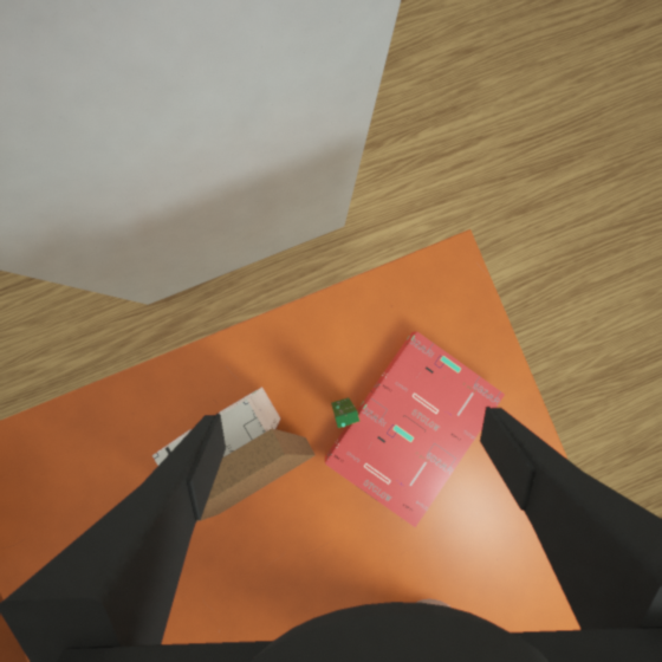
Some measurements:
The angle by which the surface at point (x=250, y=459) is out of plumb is 70°.
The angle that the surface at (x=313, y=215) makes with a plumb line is 0°.
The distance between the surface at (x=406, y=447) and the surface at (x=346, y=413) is 12 cm.
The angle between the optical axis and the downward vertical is 3°.
